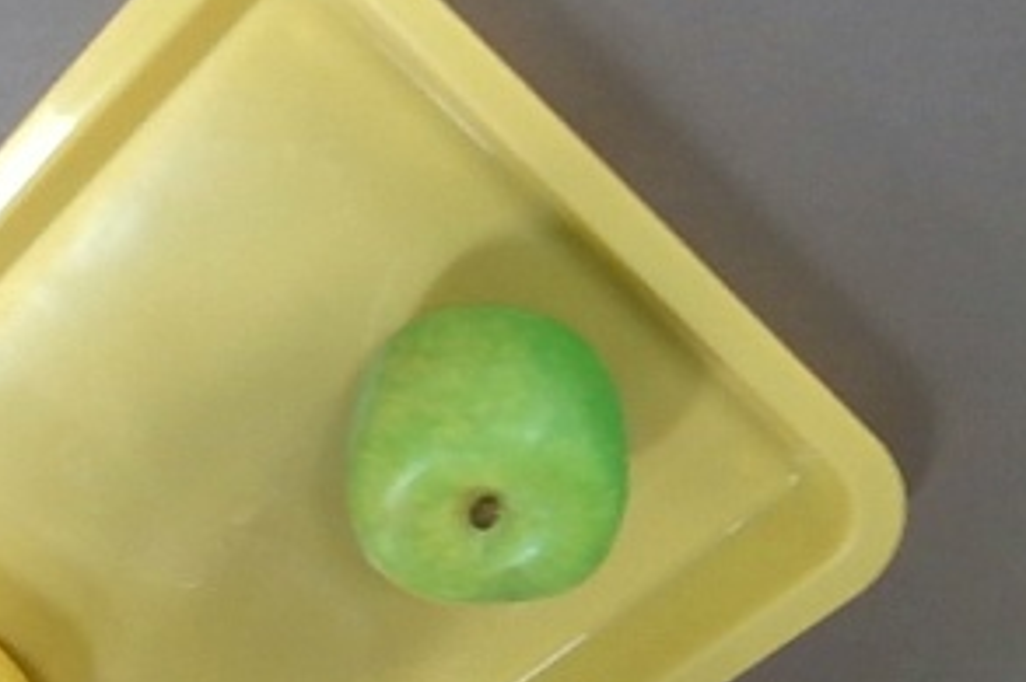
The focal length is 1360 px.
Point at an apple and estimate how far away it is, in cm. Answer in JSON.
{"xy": [488, 421], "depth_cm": 34.1}
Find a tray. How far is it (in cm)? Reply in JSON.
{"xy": [68, 438], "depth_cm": 43.5}
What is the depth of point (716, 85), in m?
0.368
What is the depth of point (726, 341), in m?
0.362
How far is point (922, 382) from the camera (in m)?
0.395
